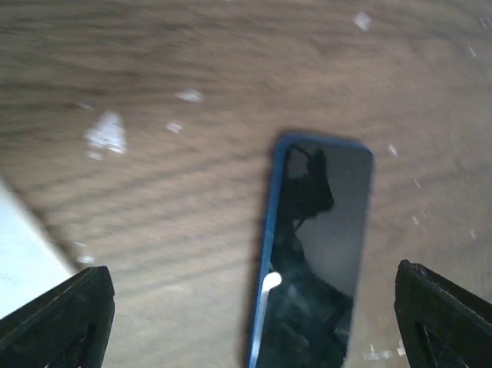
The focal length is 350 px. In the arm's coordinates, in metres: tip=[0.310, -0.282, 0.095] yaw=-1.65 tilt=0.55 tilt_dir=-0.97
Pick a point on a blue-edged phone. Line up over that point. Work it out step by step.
Blue-edged phone: at (321, 173)
Where the gripper would land: (179, 215)
Offset right in the picture ~ 0.081 m
Offset up in the picture ~ 0.017 m
Picture right, in the arm's axes = (cos(yaw), sin(yaw)) = (cos(-1.65), sin(-1.65)) = (-0.079, -0.997)
Picture up, in the arm's axes = (-sin(yaw), cos(yaw)) = (0.997, -0.079)
Move = offset right * picture right + offset up * picture up = 0.081 * (-0.079, -0.997) + 0.017 * (0.997, -0.079) = (0.011, -0.082) m
Goal = tip + move = (0.310, -0.282) + (0.011, -0.082) = (0.321, -0.364) m
Length of the move = sqrt(0.011**2 + (-0.082)**2) = 0.083 m
Lined up to begin with (within 0.02 m)? 0.083 >= 0.02, so no
